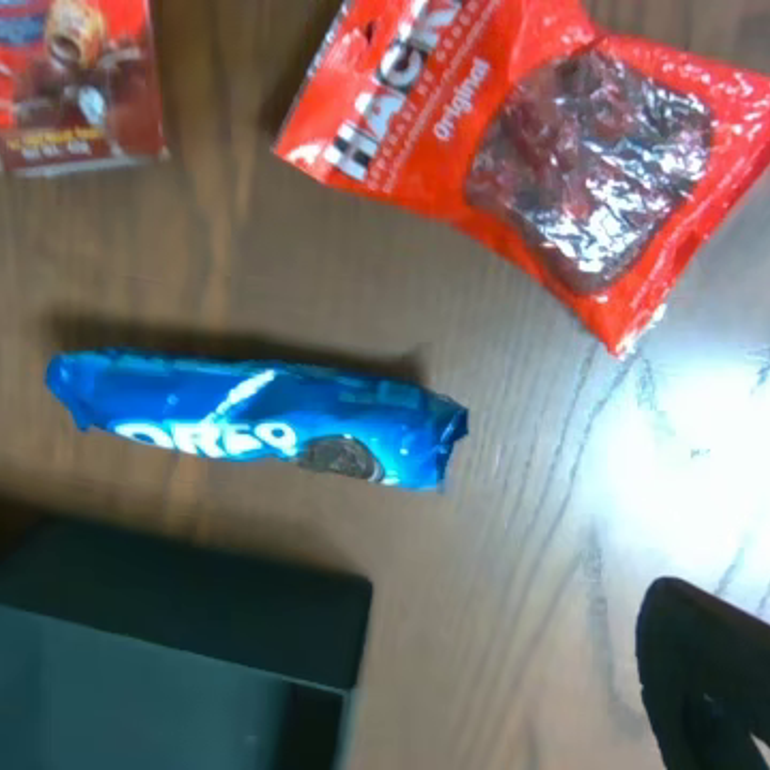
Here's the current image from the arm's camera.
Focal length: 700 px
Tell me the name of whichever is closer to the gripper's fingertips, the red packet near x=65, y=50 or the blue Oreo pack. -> The blue Oreo pack
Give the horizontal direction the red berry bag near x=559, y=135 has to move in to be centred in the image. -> Left
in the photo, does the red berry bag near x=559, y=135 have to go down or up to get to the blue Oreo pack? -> Down
